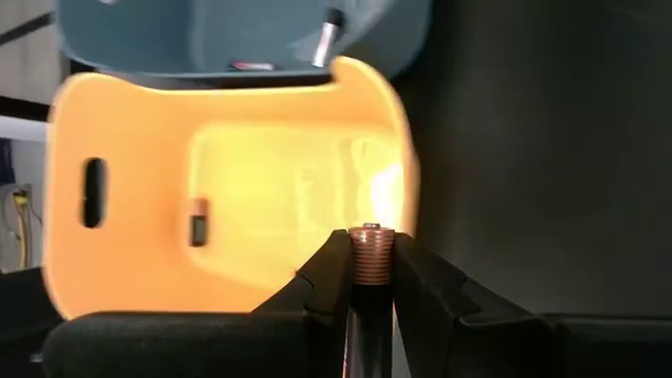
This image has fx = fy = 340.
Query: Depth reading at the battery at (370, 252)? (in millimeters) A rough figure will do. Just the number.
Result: 99
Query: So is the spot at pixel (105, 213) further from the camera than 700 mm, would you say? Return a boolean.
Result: False
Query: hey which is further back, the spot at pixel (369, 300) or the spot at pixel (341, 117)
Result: spot at pixel (341, 117)
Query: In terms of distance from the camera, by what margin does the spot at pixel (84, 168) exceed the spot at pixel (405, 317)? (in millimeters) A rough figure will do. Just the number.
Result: 197
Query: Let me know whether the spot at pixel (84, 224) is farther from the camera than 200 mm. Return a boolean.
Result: True
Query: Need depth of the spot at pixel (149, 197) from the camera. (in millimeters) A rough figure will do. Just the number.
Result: 334
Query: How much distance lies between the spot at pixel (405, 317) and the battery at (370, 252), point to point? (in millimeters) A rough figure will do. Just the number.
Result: 21
